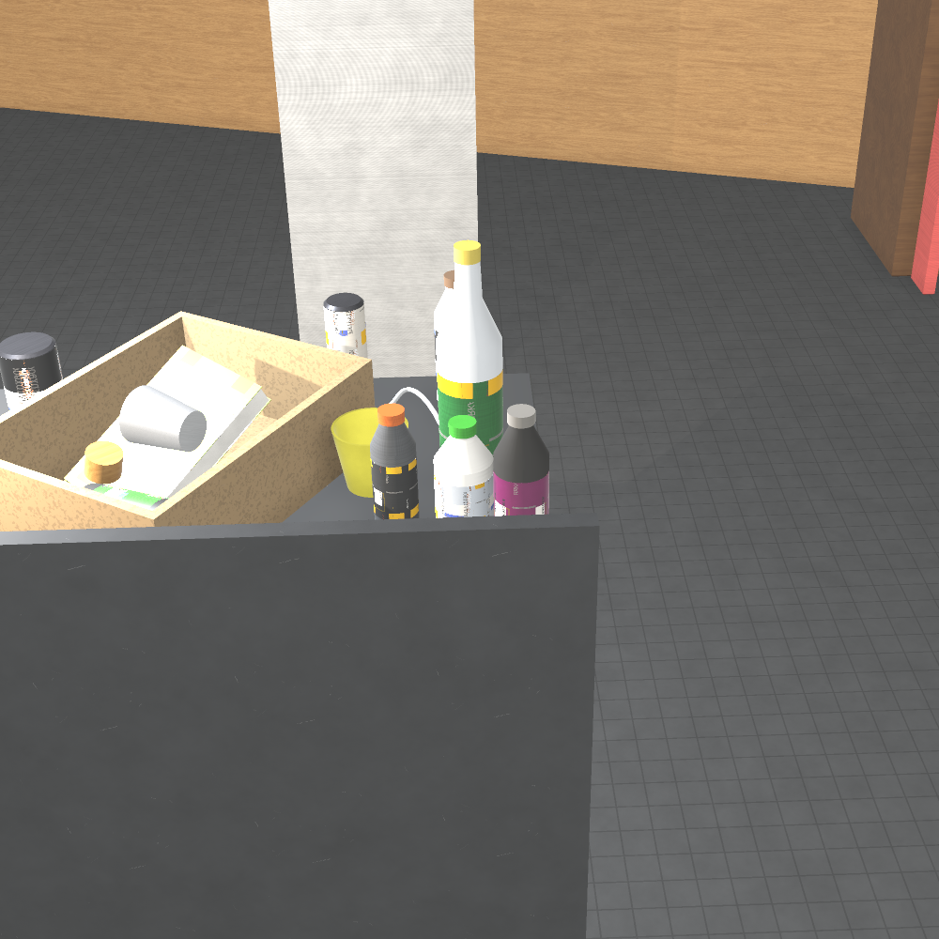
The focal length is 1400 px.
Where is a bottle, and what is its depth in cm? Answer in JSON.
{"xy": [469, 354], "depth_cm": 156.8}
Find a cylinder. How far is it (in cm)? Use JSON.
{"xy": [103, 462], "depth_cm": 154.6}
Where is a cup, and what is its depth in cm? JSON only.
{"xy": [161, 421], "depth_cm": 157.3}
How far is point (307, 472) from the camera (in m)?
1.644
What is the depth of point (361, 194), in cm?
312.3
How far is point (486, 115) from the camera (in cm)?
480.0
